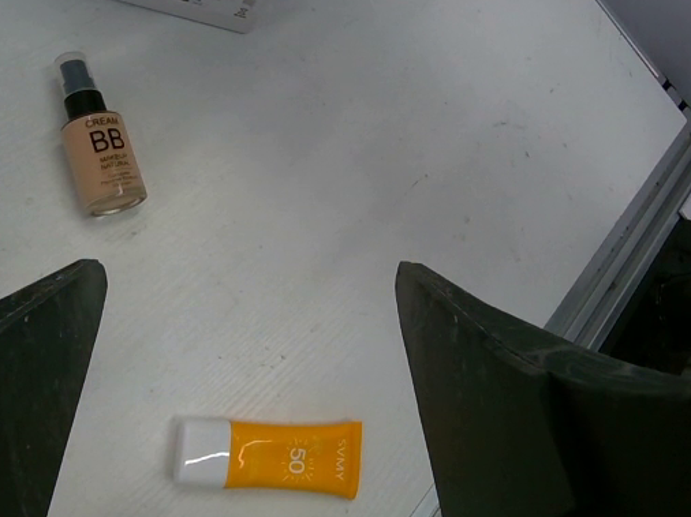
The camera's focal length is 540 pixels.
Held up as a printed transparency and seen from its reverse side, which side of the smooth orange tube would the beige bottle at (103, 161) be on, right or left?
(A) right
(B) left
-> (A)
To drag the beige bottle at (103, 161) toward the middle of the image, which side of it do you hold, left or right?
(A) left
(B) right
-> (B)
